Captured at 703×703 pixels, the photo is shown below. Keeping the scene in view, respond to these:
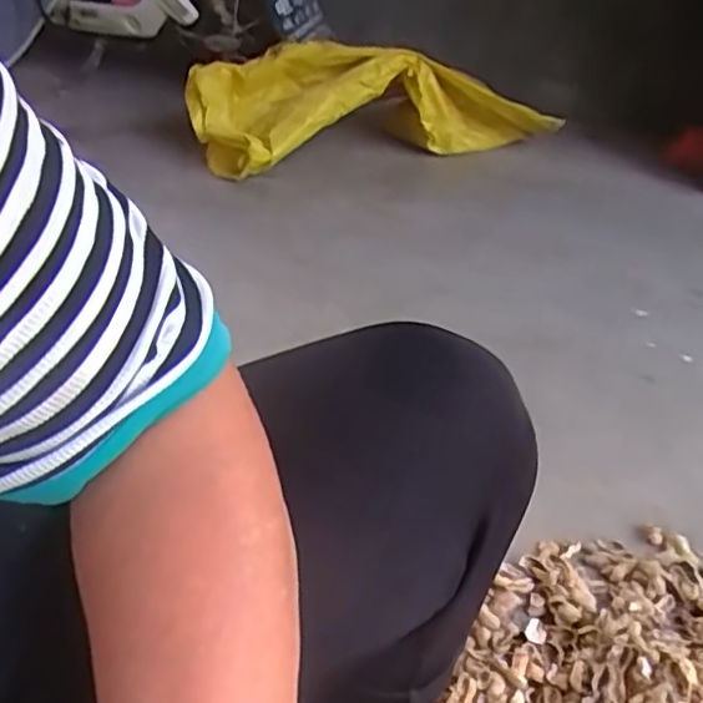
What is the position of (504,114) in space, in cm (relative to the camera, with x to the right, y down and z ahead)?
(35.7, -55.5, 168.7)

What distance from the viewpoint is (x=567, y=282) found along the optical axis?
1288 mm

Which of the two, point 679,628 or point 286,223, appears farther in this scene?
point 286,223

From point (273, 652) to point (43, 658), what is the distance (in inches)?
6.38

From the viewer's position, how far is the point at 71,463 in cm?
24.8

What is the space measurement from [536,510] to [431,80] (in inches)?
45.54

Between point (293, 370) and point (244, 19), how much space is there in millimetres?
1870

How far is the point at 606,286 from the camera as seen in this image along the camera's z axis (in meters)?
1.242

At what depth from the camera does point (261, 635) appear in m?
0.231

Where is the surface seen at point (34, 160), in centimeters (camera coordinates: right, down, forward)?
(-9.6, -5.8, 21.8)

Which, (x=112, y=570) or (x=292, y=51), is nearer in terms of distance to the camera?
(x=112, y=570)

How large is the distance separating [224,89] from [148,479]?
5.388ft

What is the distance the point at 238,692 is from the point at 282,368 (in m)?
0.194

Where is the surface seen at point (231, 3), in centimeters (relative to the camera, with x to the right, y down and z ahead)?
(-32.9, -95.4, 197.7)

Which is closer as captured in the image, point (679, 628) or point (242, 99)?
point (679, 628)

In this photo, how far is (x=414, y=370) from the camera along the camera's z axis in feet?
1.202

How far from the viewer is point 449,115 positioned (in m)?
1.758

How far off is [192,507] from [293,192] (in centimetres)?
142.0

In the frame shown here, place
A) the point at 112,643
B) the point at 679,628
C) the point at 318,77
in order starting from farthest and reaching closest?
the point at 318,77
the point at 679,628
the point at 112,643

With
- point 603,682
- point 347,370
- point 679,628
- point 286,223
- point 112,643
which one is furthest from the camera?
point 286,223

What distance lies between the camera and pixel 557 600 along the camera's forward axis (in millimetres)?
702

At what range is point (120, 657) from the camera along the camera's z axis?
231mm

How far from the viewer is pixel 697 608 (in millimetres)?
695
